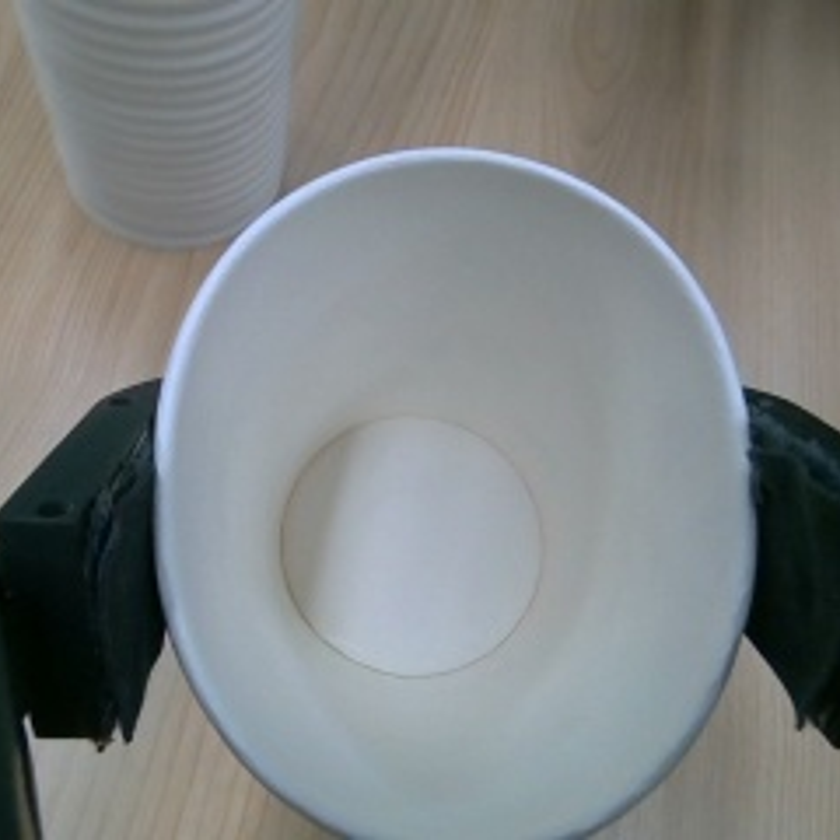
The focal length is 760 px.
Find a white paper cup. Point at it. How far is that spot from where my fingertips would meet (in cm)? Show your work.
Where the fingertips would meet: pixel (428, 433), depth ≈ 11.2 cm
White paper cup: pixel (456, 516), depth ≈ 13.8 cm
Ahead = object depth − fingertip depth = 13.8 − 11.2 = 2.6 cm
Right of the fingertips ≈ 0.8 cm
Down from the fingertips ≈ 1.5 cm
Distance = √(ahead² + right² + down²) = √(2.6² + 0.8² + 1.5²) = 3.1 cm
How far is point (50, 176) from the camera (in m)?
0.248
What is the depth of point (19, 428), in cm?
21.2
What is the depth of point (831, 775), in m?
0.206
